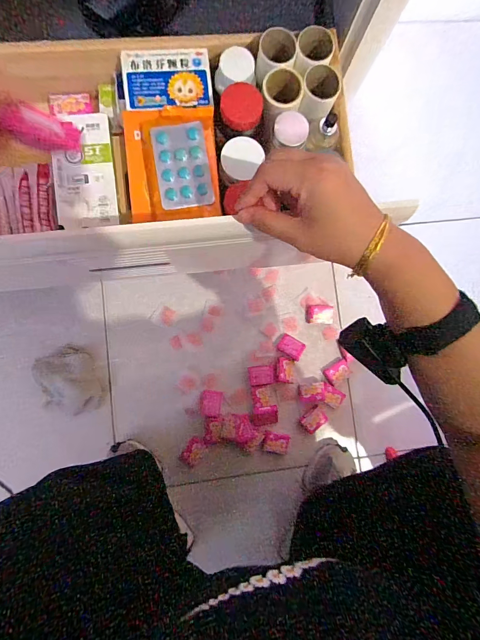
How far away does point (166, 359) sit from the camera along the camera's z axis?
2.266 feet

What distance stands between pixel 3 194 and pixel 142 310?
344 millimetres

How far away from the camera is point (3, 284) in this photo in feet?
2.110

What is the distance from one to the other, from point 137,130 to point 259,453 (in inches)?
23.35

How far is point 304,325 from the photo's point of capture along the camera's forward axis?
0.723m

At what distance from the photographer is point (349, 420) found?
707mm

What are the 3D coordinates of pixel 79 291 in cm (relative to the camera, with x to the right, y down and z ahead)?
(-33.6, -6.0, 68.4)

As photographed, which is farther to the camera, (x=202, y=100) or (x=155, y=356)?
(x=155, y=356)

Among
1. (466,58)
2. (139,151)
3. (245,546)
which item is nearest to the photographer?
(139,151)

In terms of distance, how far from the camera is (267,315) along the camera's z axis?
71.2 centimetres

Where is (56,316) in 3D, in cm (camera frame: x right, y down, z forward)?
(-37.9, -0.7, 67.4)

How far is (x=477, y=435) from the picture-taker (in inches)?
14.21

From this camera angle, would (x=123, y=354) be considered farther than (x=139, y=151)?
Yes

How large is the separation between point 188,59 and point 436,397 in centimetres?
49.4

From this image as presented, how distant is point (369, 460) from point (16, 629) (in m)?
0.678

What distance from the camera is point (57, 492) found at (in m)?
0.368

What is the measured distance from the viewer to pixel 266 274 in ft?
2.378

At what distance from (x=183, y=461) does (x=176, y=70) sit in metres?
0.659

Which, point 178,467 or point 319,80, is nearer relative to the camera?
point 319,80

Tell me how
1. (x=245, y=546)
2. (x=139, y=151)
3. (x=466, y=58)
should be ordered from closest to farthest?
1. (x=139, y=151)
2. (x=245, y=546)
3. (x=466, y=58)

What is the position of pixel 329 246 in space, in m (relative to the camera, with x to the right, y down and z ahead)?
(0.072, -0.059, 0.263)

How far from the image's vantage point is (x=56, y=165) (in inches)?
14.20

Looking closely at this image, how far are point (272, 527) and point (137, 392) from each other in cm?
38.1
